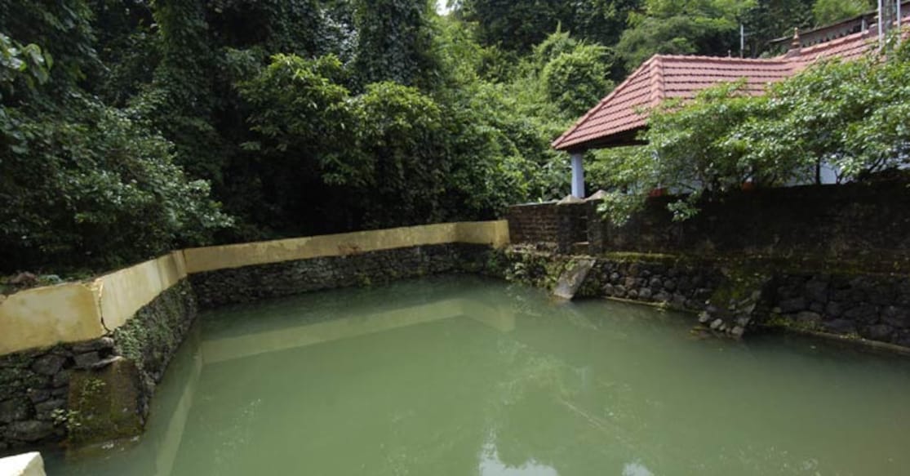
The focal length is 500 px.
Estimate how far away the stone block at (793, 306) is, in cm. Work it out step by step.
Opposite edges: (777, 306), (807, 303)
Real size ~ 29.2 cm
Size in pixels = sqrt((807 - 777)**2 + (306 - 303)**2) = 30 px
Depth = focal length * real size / size in pixels = 500 * 29.2 / 30 = 486.7 cm
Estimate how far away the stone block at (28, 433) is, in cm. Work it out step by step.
Opposite edges: (2, 433), (55, 429)
Real size ~ 36.9 cm
Size in pixels = sqrt((55 - 2)**2 + (433 - 429)**2) = 53 px
Depth = focal length * real size / size in pixels = 500 * 36.9 / 53 = 348.1 cm
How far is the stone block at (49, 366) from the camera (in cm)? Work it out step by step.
Opposite edges: (33, 364), (62, 368)
Real size ~ 20.6 cm
Size in pixels = sqrt((62 - 33)**2 + (368 - 364)**2) = 29 px
Depth = focal length * real size / size in pixels = 500 * 20.6 / 29 = 355.2 cm
